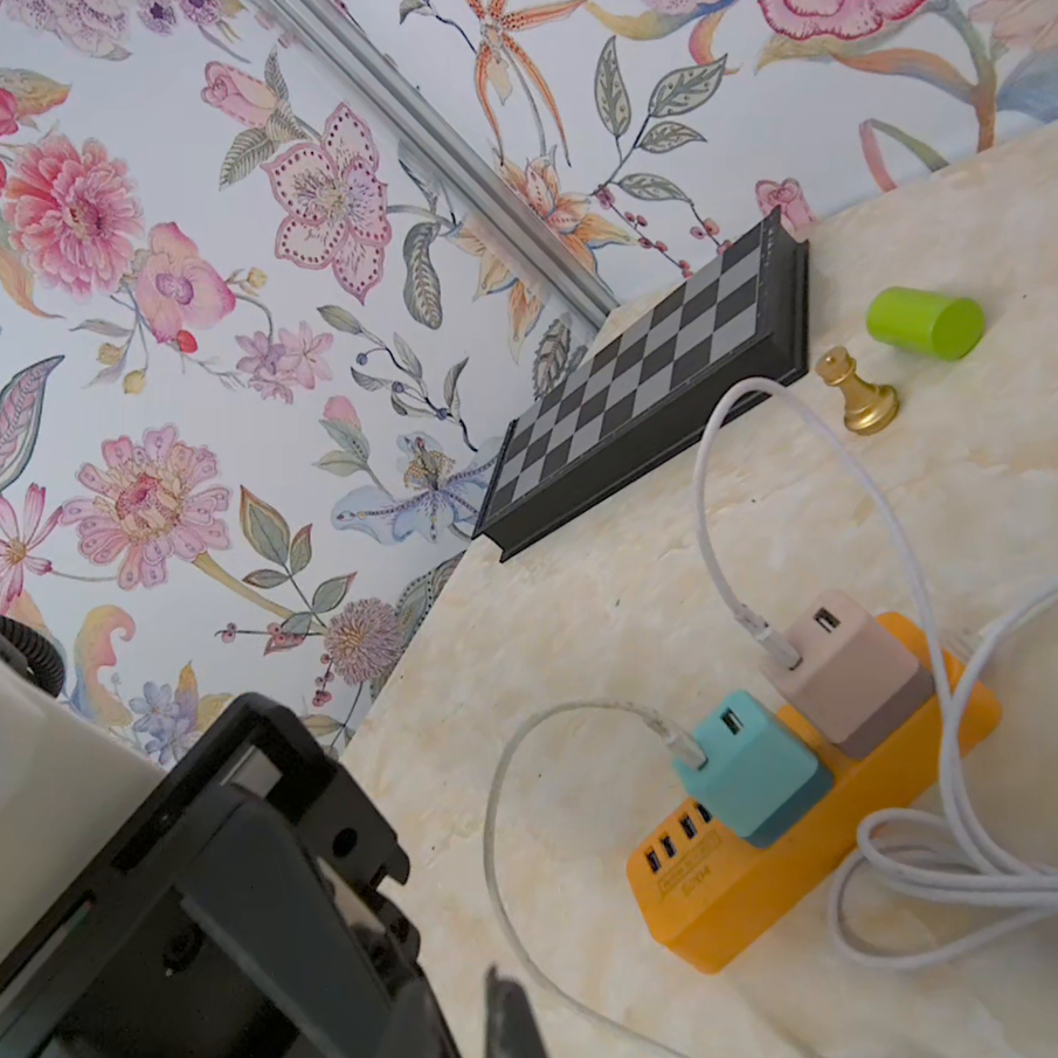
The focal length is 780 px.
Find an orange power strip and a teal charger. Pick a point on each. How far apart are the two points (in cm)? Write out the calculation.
Orange power strip: at (712, 891), depth ≈ 31.6 cm
Teal charger: at (759, 779), depth ≈ 29.0 cm
Gap across the image ≈ 4.9 cm
Depth gap = 31.6 - 29.0 = 2.6 cm
Total distance = √(gap across the image² + depth gap²) = √(4.9² + 2.6²) = 5.5 cm
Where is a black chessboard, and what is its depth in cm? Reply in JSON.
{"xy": [619, 419], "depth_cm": 61.4}
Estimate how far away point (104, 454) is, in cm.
75.4
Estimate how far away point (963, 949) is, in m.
0.260
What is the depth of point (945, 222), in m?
0.481
